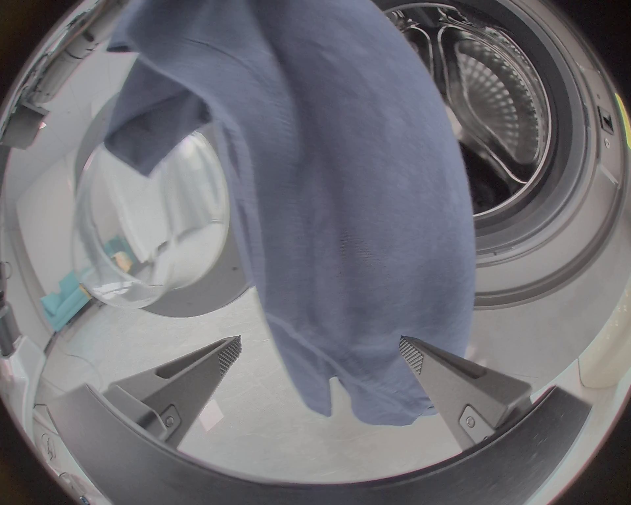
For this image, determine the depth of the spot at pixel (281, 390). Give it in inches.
13
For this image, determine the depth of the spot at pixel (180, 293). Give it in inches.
10
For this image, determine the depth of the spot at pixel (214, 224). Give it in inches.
9
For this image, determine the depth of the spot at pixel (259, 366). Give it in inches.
16
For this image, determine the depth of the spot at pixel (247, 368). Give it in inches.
16
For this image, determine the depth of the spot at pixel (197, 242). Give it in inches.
9
